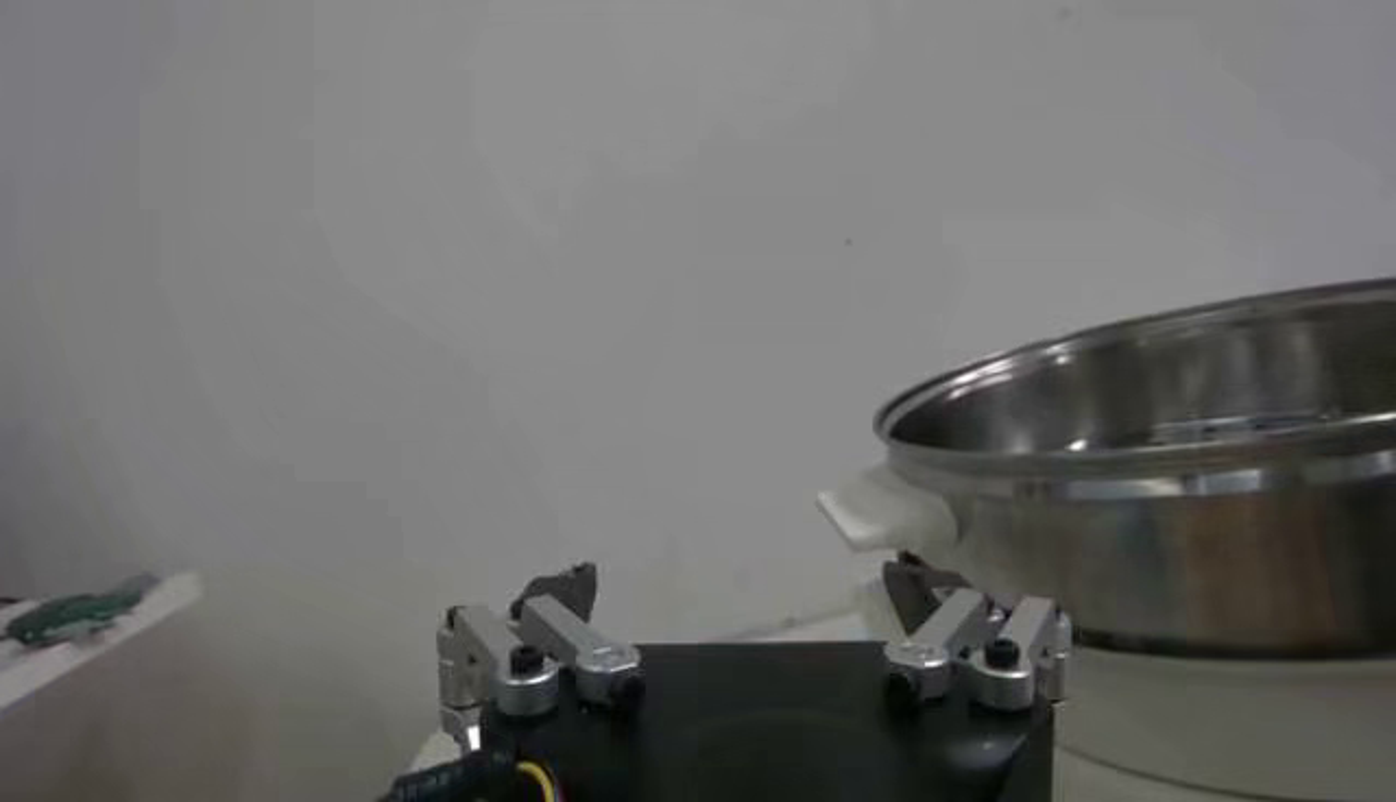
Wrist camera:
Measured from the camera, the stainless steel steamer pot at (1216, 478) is 8.7 in away.
